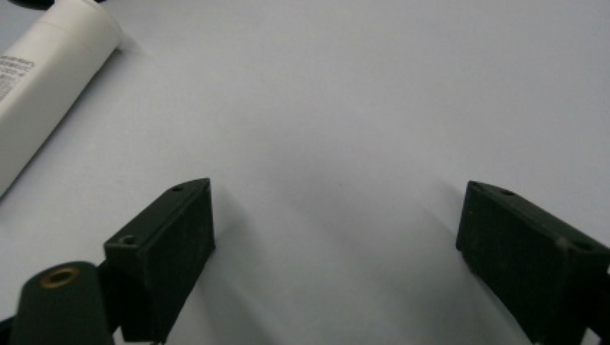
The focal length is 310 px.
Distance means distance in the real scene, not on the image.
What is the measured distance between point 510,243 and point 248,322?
2.76 inches

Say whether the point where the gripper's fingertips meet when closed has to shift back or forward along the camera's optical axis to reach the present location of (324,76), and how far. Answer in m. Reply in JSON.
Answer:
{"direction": "forward", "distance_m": 0.025}

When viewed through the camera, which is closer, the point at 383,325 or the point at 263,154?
the point at 383,325

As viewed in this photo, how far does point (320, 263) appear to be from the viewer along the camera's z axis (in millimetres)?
97

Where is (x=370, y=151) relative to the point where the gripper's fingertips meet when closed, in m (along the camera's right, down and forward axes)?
(0.016, -0.014, 0.005)

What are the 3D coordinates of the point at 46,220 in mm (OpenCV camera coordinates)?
(-86, 16, 104)

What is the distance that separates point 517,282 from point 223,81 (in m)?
0.12

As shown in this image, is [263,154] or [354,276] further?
[263,154]

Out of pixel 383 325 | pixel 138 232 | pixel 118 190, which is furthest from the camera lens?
pixel 118 190

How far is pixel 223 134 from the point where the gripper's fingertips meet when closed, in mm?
46

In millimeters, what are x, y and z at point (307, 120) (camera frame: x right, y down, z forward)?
(1, -21, 125)

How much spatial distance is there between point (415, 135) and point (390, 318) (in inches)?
2.65

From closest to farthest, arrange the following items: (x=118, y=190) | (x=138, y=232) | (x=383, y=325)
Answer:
(x=138, y=232) → (x=383, y=325) → (x=118, y=190)

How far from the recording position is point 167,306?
0.07 metres

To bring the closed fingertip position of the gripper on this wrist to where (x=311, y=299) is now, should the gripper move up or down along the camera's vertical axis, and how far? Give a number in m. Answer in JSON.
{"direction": "down", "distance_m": 0.031}

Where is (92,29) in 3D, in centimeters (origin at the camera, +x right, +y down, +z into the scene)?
(-8.4, -5.7, 12.4)

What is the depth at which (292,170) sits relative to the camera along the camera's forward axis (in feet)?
0.37

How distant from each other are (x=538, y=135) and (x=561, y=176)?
0.71 inches

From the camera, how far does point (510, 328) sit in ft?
0.29

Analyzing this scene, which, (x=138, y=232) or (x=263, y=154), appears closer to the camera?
(x=138, y=232)

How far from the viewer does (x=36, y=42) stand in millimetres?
113

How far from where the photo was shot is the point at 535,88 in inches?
5.29

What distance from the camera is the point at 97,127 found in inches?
4.84

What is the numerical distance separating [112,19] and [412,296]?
0.16 meters

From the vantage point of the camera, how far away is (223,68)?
13.9 cm

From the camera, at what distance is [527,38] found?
0.493ft
